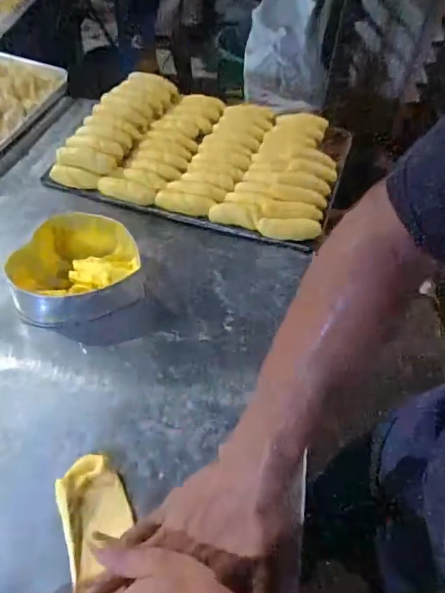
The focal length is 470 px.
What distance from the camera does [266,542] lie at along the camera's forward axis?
1.182ft

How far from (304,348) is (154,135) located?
0.548 m

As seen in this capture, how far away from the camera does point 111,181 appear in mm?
720

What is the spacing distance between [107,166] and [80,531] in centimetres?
51.6

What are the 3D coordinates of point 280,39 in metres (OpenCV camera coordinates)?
(0.177, -0.784, 1.424)

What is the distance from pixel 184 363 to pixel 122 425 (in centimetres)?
9.8

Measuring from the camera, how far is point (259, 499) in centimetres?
36.9

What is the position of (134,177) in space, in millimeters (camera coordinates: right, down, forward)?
(-138, -187, 735)

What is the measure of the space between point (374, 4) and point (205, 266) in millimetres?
1255

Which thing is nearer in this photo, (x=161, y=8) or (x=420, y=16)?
(x=420, y=16)

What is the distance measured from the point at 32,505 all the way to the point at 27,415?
96 millimetres

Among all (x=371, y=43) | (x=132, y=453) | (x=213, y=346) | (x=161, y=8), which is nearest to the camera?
(x=132, y=453)

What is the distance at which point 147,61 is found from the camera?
8.057 ft

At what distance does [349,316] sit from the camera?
1.200 feet

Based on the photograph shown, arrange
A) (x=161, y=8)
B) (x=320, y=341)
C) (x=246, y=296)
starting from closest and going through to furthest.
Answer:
(x=320, y=341) → (x=246, y=296) → (x=161, y=8)

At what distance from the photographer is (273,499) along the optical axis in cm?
36.8

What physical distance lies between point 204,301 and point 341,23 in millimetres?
1264

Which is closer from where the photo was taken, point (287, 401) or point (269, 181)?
point (287, 401)

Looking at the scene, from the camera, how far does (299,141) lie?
802 mm

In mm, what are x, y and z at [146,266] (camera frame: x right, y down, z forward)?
(-105, -41, 641)

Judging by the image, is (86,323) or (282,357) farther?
(86,323)

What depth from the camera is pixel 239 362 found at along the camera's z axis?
0.542 meters

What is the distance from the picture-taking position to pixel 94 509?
43.3cm
